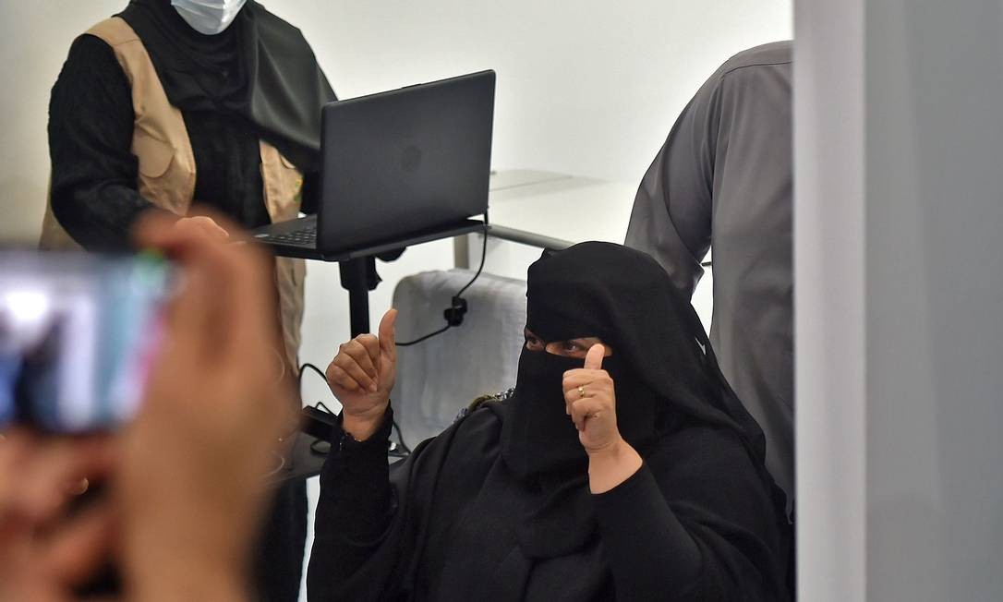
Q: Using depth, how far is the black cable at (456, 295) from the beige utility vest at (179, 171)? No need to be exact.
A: 65 cm.
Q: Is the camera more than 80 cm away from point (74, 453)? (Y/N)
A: Y.
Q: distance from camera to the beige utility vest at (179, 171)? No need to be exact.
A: 334 cm.
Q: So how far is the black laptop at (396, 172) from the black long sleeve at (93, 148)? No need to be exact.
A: 66 cm.
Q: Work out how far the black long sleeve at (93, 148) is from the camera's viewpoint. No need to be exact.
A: 329 cm.
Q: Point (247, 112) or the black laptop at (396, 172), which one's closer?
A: The black laptop at (396, 172).
